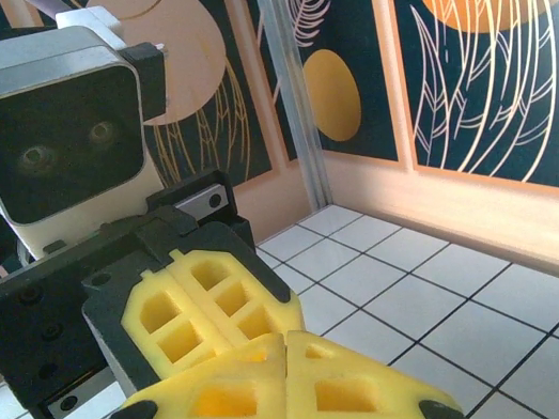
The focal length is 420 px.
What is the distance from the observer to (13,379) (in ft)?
0.426

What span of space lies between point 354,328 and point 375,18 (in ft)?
1.505

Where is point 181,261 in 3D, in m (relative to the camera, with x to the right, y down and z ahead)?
(-0.030, 0.016, 0.131)

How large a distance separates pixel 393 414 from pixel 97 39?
11.1cm

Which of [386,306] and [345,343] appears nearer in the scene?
[345,343]

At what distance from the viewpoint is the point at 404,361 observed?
48.7 cm

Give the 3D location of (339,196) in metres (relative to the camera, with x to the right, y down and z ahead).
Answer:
(0.131, -0.030, 0.929)

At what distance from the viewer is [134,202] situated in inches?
6.11

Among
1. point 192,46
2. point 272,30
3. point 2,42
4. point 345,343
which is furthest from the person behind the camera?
point 272,30

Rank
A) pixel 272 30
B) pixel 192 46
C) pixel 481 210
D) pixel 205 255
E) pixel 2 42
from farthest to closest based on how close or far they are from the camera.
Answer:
pixel 272 30
pixel 192 46
pixel 481 210
pixel 205 255
pixel 2 42

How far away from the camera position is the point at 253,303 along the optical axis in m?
0.123

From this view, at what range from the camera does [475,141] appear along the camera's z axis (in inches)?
23.19

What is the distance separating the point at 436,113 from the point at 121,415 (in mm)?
640

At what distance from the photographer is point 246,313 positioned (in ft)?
0.395

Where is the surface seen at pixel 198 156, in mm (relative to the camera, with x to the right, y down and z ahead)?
(-155, -101, 803)

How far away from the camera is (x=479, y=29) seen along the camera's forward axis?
51.5 centimetres

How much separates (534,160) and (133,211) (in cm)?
53.3

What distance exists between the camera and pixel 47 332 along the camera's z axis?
0.434 ft

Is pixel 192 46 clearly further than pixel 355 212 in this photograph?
No

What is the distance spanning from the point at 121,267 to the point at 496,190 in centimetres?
58.5

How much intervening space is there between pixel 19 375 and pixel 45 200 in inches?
2.34

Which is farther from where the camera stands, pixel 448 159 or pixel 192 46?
pixel 192 46

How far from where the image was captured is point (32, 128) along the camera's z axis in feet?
0.323
